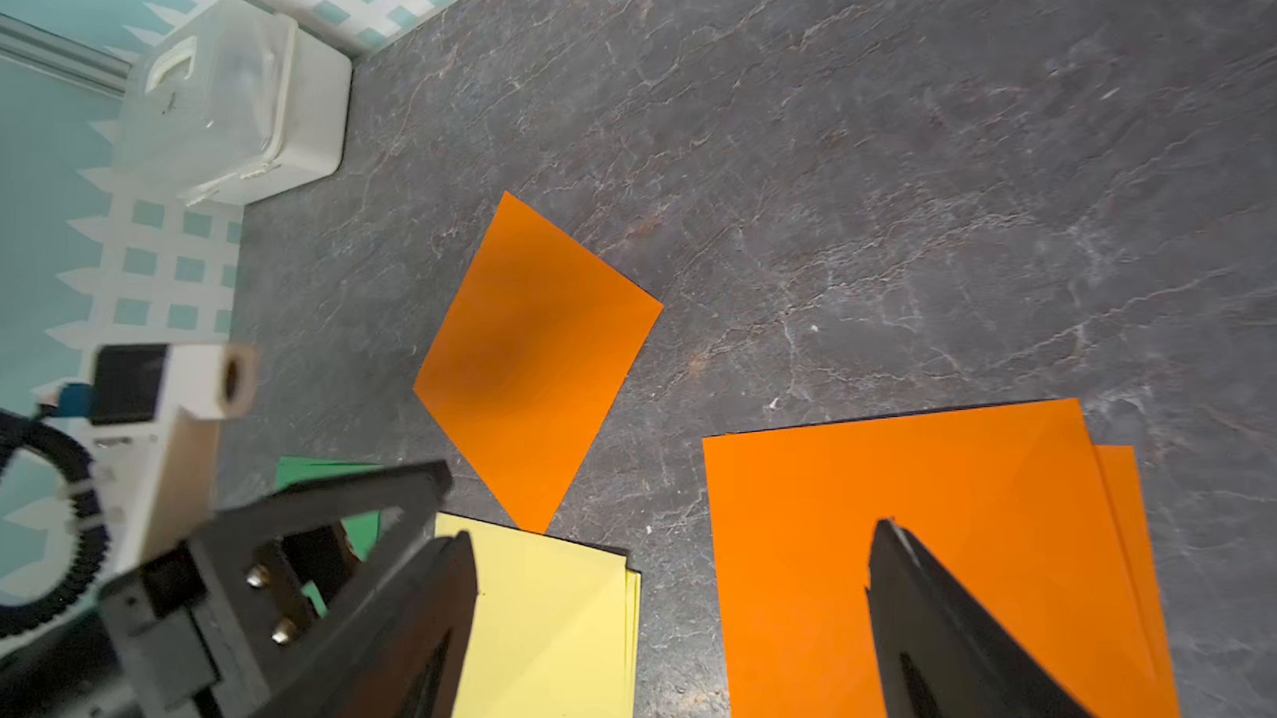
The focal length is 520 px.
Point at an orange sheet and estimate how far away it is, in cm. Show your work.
Location: (546, 327)
Edge pixels: (472, 465), (584, 249)
Size in pixels = √((584 - 472)² + (465 - 249)²) = 243 px
True size ≈ 18.8 cm
Depth = focal length · true size / size in pixels = 520 · 18.8 / 243 = 40.2 cm
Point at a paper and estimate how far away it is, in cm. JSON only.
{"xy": [551, 651], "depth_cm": 35.5}
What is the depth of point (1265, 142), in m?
0.221
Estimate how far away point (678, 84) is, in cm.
38.1
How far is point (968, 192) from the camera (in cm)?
27.5
